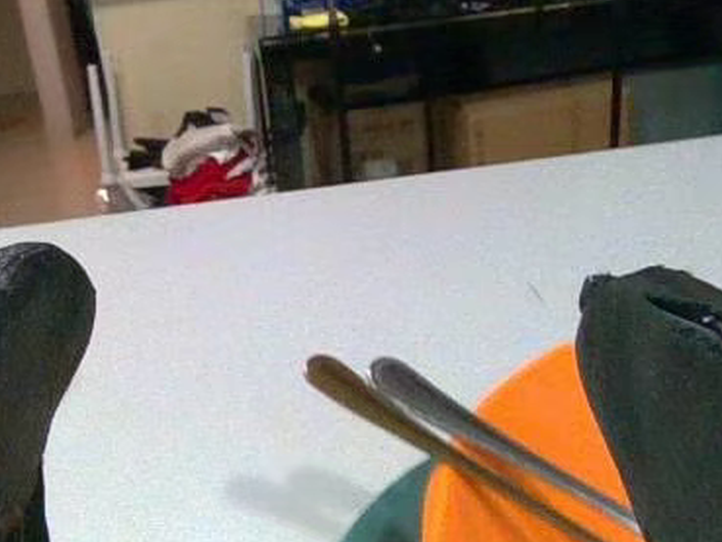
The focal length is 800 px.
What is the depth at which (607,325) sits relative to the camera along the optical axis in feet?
0.328

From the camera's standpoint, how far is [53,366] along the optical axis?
86mm

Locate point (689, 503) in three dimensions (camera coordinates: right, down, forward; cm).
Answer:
(3.2, 2.3, 8.3)

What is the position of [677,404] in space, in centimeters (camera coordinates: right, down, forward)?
(3.1, 1.3, 8.4)

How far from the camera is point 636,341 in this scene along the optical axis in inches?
3.60

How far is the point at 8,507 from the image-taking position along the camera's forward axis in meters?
0.074

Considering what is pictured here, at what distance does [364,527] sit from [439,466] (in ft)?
0.180

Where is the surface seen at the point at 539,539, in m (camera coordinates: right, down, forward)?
(0.052, 0.080, 0.249)

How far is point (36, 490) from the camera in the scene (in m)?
0.085

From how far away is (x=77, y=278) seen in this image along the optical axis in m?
0.094

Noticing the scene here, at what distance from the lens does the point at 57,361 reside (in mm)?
87

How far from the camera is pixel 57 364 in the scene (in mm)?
87

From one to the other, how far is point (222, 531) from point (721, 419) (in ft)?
0.878

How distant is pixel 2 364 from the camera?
0.233ft
